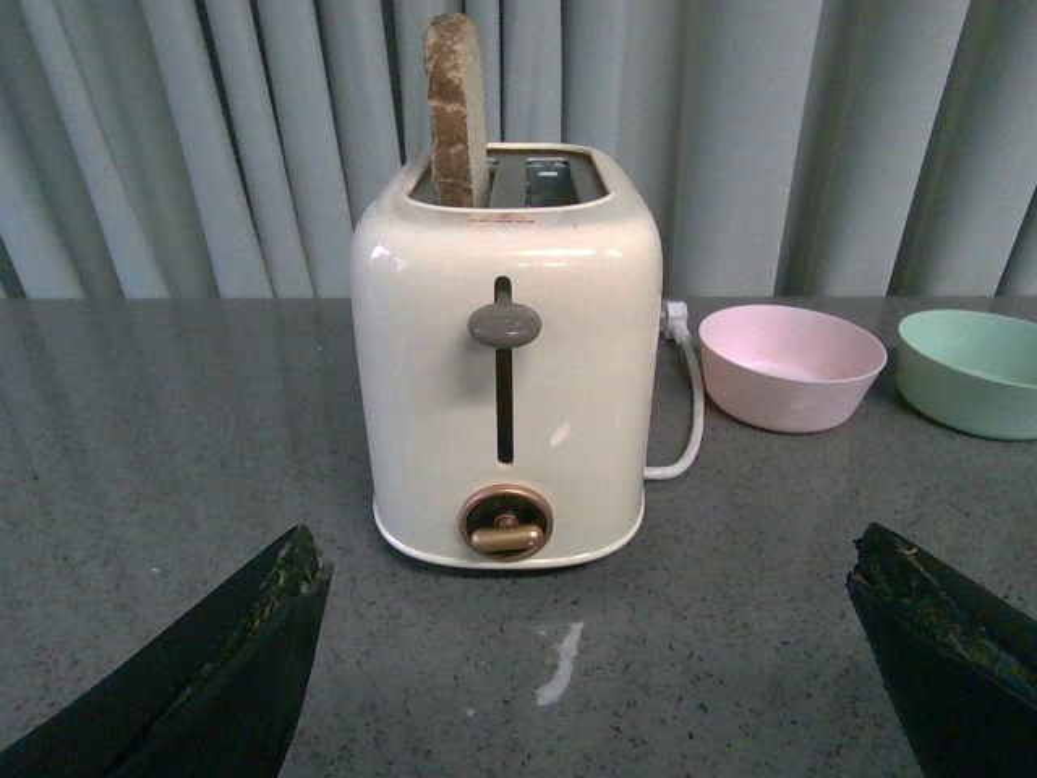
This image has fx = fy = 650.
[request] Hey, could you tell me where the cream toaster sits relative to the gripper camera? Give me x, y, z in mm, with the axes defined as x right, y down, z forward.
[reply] -4, -26, 207
